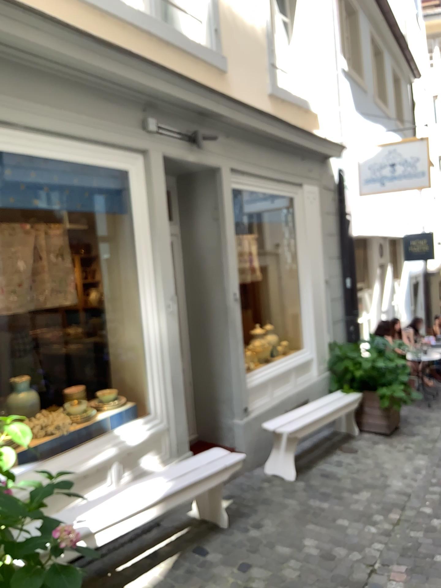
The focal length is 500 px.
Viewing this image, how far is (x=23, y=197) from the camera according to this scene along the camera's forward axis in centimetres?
295

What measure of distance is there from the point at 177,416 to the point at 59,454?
107cm

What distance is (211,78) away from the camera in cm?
410

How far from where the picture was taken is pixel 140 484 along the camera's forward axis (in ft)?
9.86

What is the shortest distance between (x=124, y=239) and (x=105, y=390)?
3.79ft

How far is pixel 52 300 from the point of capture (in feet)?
11.2

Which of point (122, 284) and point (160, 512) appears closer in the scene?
point (160, 512)

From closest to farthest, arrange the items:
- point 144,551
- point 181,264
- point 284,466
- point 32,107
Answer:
point 32,107 → point 144,551 → point 284,466 → point 181,264

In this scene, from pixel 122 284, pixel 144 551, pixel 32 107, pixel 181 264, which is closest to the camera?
pixel 32 107

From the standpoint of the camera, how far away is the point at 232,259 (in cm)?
441

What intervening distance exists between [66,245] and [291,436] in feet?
8.31

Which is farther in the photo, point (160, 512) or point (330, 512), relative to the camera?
point (330, 512)

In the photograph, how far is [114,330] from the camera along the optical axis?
383 centimetres

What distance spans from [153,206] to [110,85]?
0.85 meters

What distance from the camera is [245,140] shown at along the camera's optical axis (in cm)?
472

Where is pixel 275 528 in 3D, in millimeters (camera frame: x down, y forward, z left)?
(1598, 3383, -367)

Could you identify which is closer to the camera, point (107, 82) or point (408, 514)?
point (107, 82)

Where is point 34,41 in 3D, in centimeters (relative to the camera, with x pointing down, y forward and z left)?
(-130, 259, 97)

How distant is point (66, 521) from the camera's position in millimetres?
2268

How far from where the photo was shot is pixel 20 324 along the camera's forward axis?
10.7 ft

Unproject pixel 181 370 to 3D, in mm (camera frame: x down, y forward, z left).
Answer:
(714, 4602, 368)

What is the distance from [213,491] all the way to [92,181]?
7.31 feet

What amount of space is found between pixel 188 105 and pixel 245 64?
4.32 feet
